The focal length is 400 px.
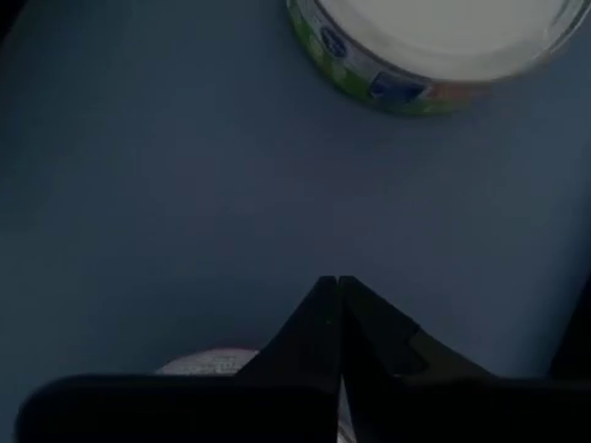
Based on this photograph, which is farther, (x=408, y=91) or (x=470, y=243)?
(x=470, y=243)

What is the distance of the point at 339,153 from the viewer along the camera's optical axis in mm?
129

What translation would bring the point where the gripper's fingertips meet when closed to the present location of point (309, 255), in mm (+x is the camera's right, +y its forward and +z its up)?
(-6, 18, 8)

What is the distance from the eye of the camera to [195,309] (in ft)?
0.402

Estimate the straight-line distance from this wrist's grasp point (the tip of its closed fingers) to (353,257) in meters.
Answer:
0.022

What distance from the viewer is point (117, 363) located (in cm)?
11.9

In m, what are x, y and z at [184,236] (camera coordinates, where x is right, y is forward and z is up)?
(-0.034, 0.124, -0.005)

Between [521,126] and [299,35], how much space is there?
81 mm

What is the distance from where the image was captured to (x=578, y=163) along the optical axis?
137 millimetres

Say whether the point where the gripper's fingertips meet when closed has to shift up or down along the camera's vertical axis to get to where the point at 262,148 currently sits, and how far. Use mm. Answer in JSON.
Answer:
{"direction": "up", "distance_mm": 42}

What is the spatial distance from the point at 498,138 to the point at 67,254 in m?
0.143

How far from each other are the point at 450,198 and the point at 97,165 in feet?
0.368

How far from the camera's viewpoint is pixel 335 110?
0.129 metres

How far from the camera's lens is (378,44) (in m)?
0.097

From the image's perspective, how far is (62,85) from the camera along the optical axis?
0.403 feet

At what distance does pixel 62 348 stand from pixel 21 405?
1.9 cm

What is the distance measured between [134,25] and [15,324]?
0.321ft

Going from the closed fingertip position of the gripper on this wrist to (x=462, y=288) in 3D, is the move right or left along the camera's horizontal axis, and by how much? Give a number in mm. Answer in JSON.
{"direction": "right", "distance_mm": 44}

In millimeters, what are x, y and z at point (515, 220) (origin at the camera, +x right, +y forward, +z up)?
(74, 134, 0)

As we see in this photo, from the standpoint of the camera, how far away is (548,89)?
0.137 metres

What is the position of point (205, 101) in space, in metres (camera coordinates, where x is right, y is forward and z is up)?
(-0.028, 0.126, 0.038)

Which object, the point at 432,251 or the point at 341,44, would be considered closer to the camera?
the point at 341,44

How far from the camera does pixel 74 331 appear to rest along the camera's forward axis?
0.389 ft
